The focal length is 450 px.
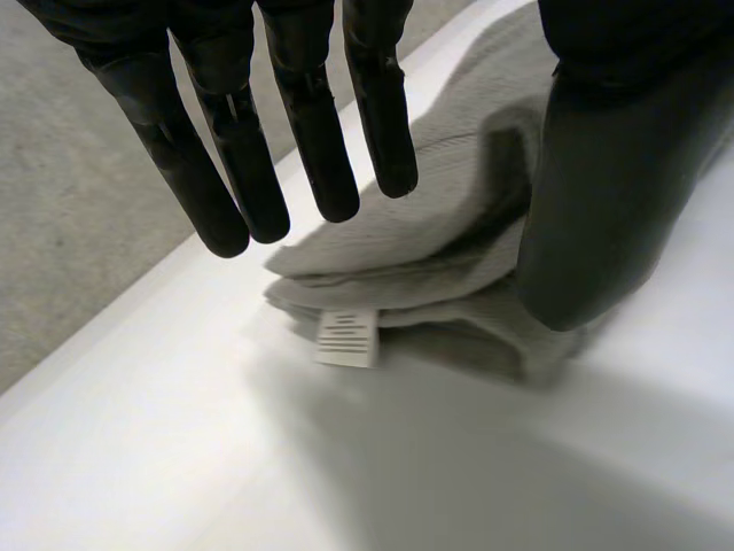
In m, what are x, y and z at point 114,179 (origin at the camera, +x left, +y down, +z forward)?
(0.338, -0.133, 0.595)

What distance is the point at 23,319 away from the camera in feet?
1.925

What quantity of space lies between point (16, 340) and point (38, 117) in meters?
0.288

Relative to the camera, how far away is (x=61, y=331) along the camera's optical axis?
0.606m

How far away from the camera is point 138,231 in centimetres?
61.8

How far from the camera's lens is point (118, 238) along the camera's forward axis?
61.0cm

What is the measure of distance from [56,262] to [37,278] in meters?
0.031

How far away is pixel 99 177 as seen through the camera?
588mm

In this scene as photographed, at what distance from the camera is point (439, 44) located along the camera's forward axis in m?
0.684

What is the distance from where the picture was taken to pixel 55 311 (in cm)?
59.9

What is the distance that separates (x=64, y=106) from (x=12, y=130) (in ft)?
0.217

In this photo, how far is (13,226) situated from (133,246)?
137 millimetres

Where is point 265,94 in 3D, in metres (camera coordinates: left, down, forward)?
(0.147, -0.265, 0.644)

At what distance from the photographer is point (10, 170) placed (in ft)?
1.808
